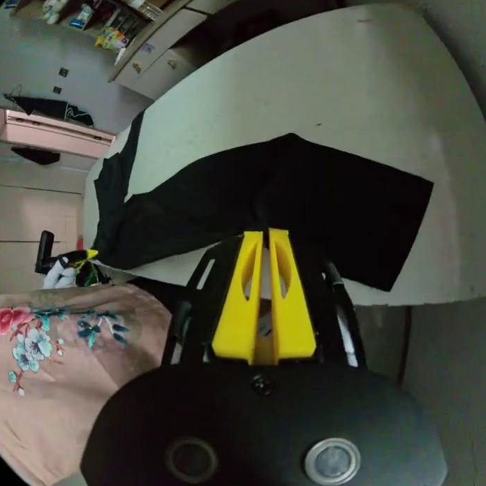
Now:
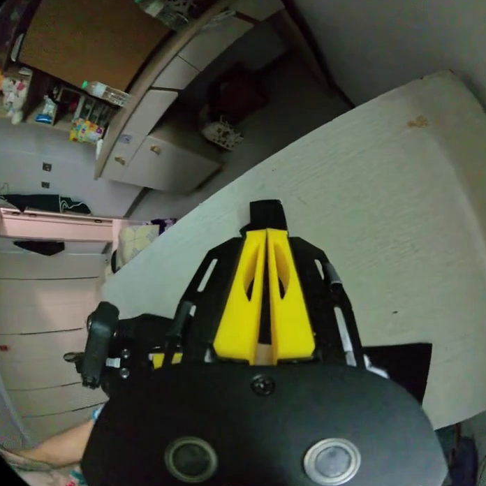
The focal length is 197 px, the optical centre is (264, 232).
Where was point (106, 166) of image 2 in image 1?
[122, 71]
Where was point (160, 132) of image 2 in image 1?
[181, 49]
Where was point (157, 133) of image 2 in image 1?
[177, 49]
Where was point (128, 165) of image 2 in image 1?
[143, 73]
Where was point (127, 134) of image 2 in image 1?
[150, 44]
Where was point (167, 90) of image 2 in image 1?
[198, 12]
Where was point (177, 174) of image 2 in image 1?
hidden
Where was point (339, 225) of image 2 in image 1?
[291, 68]
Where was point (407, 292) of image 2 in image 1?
[332, 107]
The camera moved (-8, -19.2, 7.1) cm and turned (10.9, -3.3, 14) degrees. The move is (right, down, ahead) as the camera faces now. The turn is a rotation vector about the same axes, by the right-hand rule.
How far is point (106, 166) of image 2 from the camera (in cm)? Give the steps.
Match in image 1: (122, 71)
Lens distortion: too large to triangulate
Depth ≈ 84.2 cm
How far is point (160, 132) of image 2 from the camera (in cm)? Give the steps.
Match in image 1: (181, 49)
Lens distortion: too large to triangulate
Depth ≈ 87.6 cm
